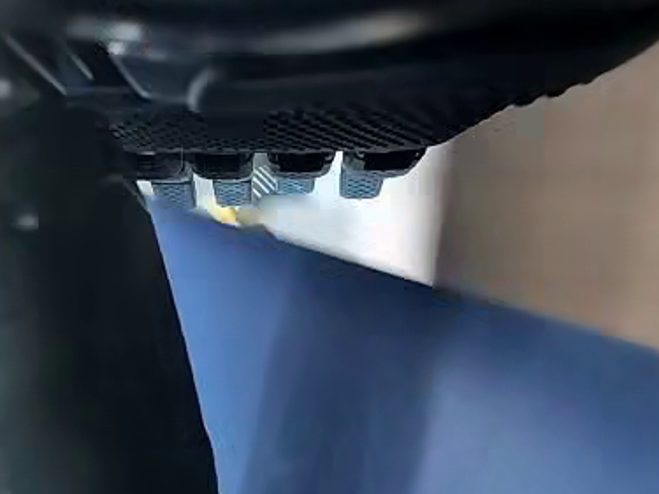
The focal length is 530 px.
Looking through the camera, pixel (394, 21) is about 52 millimeters away.
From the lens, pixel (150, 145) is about 75 millimeters away.
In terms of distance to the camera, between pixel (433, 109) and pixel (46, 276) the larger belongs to pixel (433, 109).
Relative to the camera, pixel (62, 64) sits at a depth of 50 millimeters.
